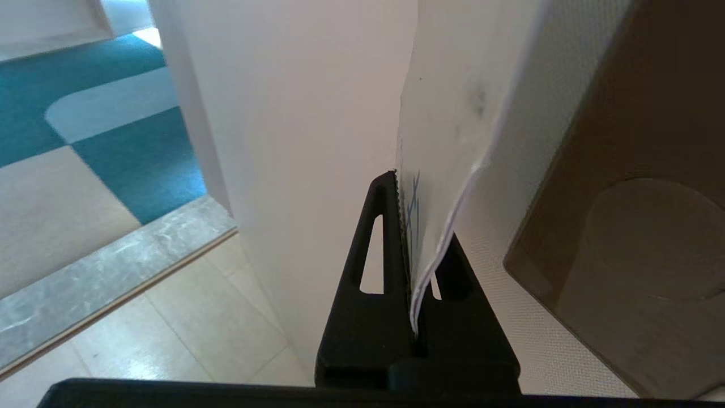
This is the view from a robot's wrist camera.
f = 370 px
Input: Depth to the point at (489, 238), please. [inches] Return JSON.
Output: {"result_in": 7.5}
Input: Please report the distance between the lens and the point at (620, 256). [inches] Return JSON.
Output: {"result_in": 4.6}
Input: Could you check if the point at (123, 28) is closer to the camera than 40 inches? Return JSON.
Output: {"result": false}
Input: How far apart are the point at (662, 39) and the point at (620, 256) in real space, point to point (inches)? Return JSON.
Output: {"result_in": 2.6}
